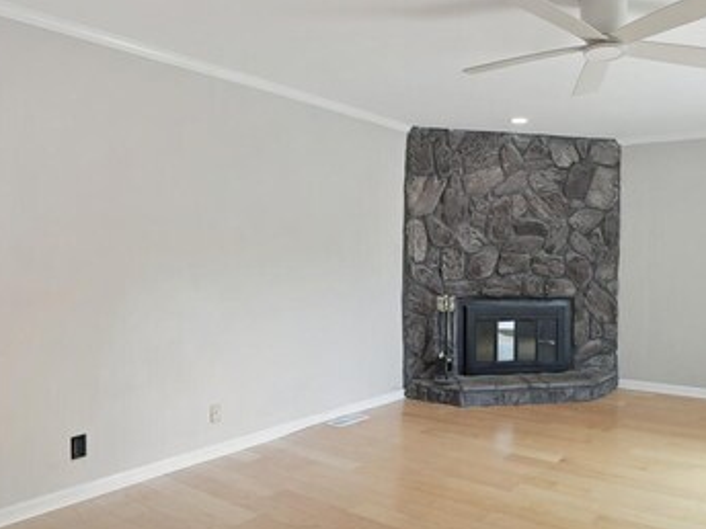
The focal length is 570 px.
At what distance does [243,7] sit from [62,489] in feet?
8.43

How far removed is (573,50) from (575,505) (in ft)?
7.44

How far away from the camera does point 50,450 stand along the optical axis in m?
3.25

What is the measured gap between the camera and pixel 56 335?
10.7ft

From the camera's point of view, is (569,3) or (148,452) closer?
(569,3)

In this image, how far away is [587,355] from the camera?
5221 mm

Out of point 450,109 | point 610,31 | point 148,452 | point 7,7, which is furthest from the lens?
point 450,109

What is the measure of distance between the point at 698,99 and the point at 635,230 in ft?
5.58

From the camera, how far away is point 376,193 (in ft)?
16.4

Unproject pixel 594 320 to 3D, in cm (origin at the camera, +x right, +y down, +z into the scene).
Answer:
(236, 55, 524)

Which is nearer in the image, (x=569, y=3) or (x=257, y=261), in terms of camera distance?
(x=569, y=3)

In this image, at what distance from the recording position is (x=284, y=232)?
169 inches

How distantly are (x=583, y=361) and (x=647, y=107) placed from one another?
8.12 ft

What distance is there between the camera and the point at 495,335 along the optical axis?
5.15 meters

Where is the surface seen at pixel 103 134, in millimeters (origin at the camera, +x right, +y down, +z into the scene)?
(-1294, -709, 3417)

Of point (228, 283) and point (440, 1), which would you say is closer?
point (440, 1)

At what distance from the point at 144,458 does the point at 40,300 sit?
107 cm

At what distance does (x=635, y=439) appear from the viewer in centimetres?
372

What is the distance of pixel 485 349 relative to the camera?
16.9ft

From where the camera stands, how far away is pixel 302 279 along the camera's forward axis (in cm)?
442

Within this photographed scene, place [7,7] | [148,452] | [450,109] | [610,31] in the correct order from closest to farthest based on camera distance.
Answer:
[610,31] → [7,7] → [148,452] → [450,109]

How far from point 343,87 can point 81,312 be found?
2.12m

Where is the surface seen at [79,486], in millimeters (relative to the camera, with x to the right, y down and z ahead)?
(-1366, 1152, 3339)
